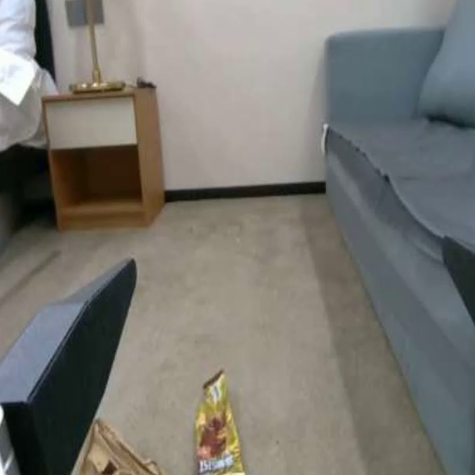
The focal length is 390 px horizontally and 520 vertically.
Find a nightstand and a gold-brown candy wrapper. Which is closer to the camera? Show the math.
Nightstand: at (102, 134), depth ≈ 158.0 cm
Gold-brown candy wrapper: at (217, 437), depth ≈ 66.3 cm
Comparison: 66.3 < 158.0
Closer: gold-brown candy wrapper
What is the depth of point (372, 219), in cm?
86.5
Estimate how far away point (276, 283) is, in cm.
116.6
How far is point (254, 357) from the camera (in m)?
0.872
